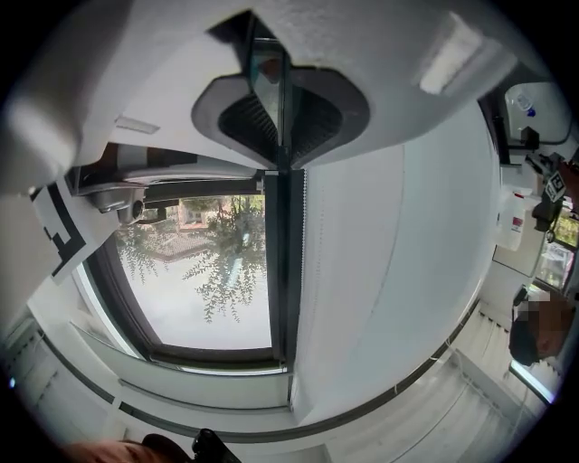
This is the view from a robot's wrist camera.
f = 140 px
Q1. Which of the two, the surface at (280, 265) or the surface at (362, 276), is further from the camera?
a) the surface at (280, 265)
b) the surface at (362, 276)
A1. a

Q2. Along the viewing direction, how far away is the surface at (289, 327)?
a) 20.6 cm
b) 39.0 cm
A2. b

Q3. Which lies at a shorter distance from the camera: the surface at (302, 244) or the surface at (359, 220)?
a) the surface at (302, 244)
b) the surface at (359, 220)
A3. b

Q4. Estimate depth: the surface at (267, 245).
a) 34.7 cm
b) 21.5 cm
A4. a

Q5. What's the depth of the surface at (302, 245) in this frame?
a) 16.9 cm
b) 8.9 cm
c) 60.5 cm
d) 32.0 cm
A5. d

